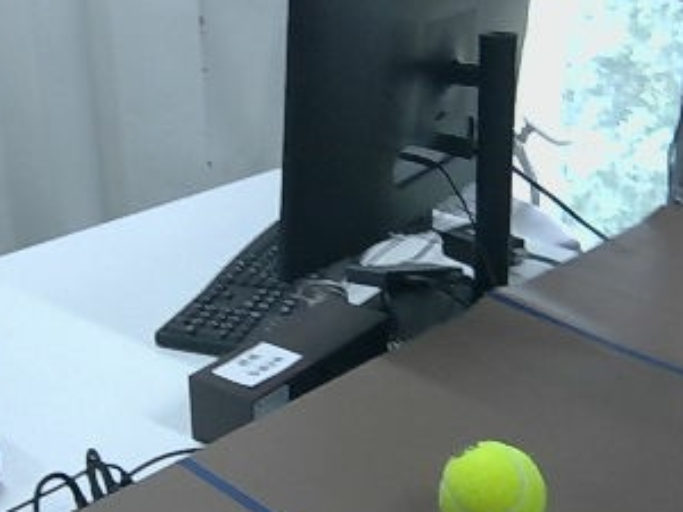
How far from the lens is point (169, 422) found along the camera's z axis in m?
1.038

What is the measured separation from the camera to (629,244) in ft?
3.956

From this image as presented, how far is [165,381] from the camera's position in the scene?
111.6 centimetres

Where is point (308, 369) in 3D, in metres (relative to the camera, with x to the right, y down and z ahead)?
(-0.032, 0.110, 1.015)

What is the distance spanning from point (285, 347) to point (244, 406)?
10.5cm

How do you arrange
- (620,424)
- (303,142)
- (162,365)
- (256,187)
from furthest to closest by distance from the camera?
1. (256,187)
2. (162,365)
3. (303,142)
4. (620,424)

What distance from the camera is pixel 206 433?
0.996 m

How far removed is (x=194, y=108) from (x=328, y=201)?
1365 mm

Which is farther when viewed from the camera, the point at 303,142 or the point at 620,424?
the point at 303,142

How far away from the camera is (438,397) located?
88.8 cm

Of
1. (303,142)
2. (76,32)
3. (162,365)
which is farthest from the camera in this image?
(76,32)

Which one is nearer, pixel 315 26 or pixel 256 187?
pixel 315 26

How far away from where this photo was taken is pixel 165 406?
1.066 m

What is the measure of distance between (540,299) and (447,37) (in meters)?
0.303

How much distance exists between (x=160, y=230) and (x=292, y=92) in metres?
0.638

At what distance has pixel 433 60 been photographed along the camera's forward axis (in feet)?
3.754

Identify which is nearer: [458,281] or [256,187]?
[458,281]

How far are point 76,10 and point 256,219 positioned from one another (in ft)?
3.836

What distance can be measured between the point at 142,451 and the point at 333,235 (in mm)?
285

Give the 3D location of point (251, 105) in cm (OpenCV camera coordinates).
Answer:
(-20.7, -34.4, 243.7)

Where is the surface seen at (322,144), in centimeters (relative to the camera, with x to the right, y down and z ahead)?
(-1.9, -10.5, 100.1)

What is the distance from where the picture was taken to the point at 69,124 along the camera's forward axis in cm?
257.7

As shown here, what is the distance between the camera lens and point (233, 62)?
93.15 inches
